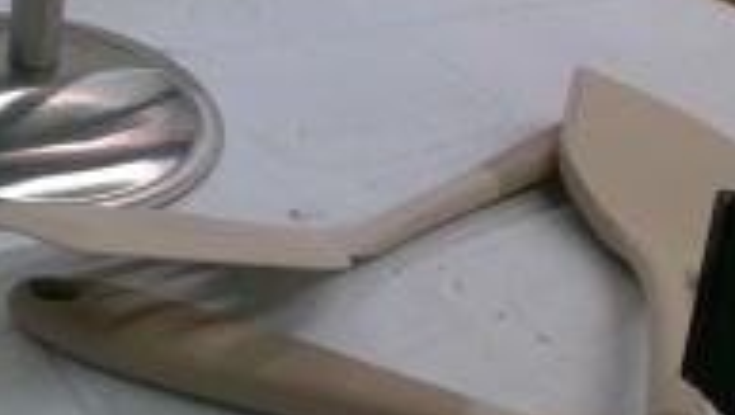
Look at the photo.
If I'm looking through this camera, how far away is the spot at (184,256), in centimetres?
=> 19.0 centimetres
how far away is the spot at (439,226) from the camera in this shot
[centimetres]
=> 31.2 centimetres
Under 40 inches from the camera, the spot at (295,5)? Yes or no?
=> Yes
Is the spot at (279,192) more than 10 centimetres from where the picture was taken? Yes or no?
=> Yes
